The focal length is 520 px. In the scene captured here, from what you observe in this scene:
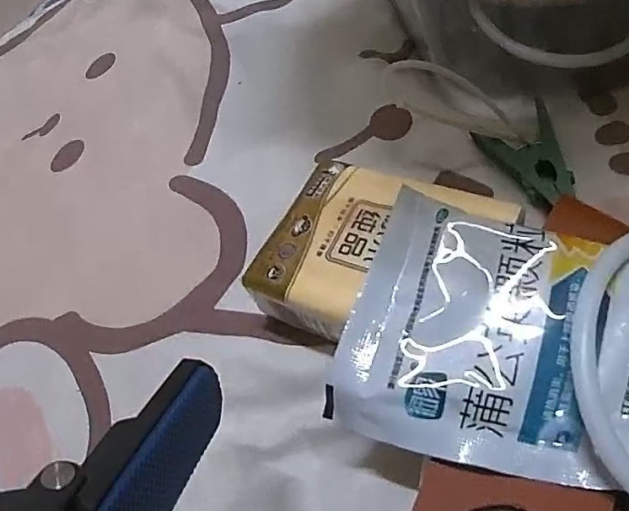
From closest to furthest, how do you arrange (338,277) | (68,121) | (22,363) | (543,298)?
(543,298) → (338,277) → (22,363) → (68,121)

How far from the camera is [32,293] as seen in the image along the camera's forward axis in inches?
8.54

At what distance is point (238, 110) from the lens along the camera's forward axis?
0.246 meters

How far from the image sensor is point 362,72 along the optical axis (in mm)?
229

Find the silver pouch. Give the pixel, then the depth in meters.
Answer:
(480,323), 0.118 meters

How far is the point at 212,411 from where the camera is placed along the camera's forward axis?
113 mm

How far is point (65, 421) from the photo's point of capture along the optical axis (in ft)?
0.582

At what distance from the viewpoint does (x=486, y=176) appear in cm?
17.5

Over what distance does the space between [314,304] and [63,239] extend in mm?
150

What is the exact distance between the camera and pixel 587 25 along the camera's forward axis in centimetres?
16.0

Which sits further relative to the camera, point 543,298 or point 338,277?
point 338,277

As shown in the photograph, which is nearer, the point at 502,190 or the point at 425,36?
the point at 502,190

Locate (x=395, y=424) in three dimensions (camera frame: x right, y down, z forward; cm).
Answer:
(1.8, 4.0, 11.6)

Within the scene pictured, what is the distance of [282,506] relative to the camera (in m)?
0.142

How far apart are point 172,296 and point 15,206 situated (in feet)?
0.450

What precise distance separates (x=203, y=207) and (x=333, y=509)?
0.440 ft

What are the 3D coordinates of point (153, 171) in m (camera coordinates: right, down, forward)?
(-0.079, -0.039, 0.241)

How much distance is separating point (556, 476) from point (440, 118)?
14.2 cm
